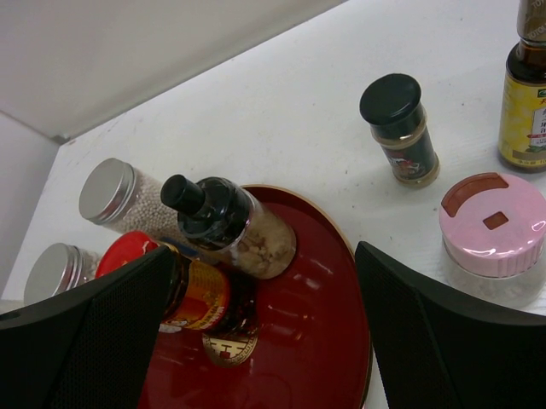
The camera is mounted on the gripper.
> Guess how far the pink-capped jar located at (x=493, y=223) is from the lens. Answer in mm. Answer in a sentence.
The camera is separated from the pink-capped jar located at (x=493, y=223) by 161mm.
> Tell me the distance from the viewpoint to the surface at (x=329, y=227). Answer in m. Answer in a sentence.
Measured from the camera, the surface at (x=329, y=227) is 0.311m away.
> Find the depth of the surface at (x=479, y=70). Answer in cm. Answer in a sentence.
The z-distance from the camera to the surface at (x=479, y=70) is 31.4cm.
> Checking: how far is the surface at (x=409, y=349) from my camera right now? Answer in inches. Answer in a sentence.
Relative to the camera, the surface at (x=409, y=349) sits at a depth of 3.6in.
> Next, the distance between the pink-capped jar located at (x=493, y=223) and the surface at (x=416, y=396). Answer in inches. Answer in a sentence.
The distance of the pink-capped jar located at (x=493, y=223) from the surface at (x=416, y=396) is about 4.3in.
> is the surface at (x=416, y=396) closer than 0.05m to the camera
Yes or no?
no
